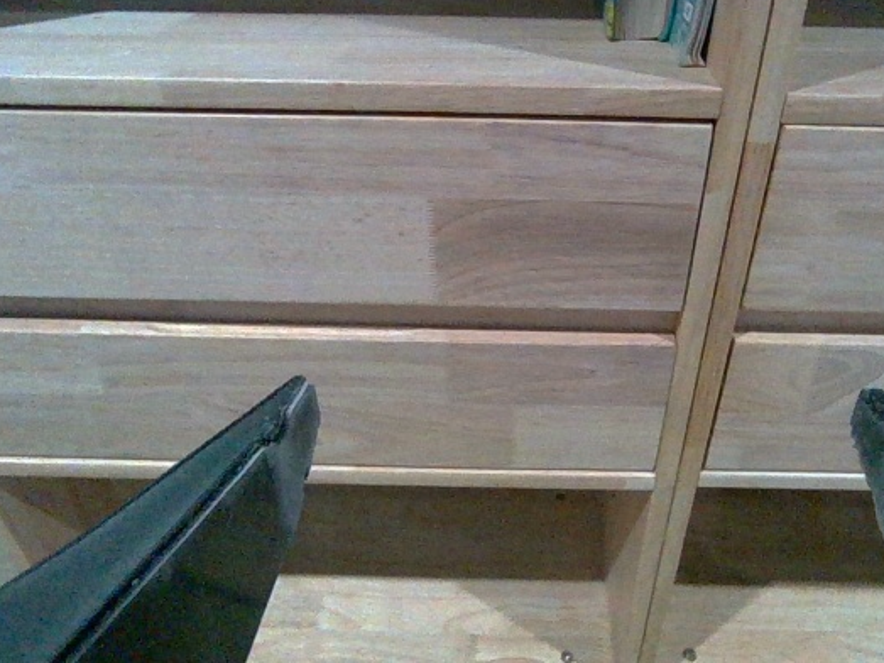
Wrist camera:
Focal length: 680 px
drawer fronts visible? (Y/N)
Y.
